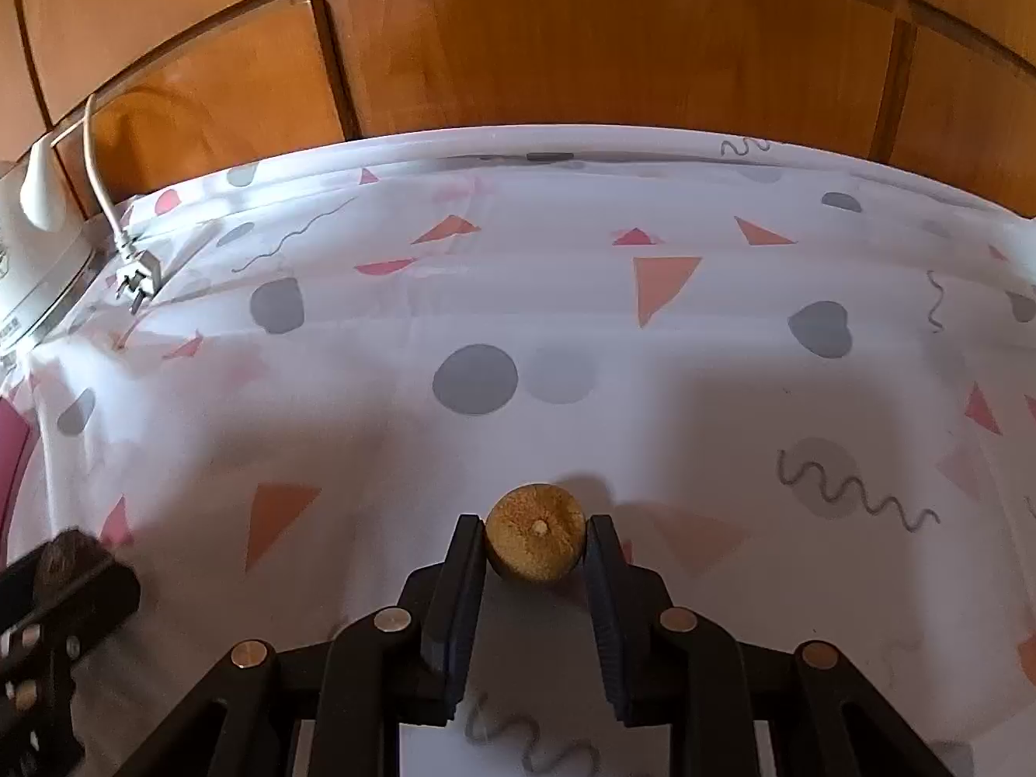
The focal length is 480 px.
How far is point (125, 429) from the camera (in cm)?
15.8
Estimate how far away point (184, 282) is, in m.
0.237
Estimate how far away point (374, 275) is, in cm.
18.2
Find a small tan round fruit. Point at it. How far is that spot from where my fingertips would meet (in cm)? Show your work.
Where the fingertips would meet: pixel (537, 533), depth ≈ 12.9 cm
Small tan round fruit: pixel (537, 526), depth ≈ 11.0 cm
Forward = object depth - fingertip depth = 11.0 - 12.9 = -1.9 cm
Right of the fingertips ≈ 0.0 cm
Down from the fingertips ≈ -0.7 cm
Total distance = √(forward² + right² + down²) = √((-1.9)² + 0.0² + (-0.7)²) = 2.0 cm
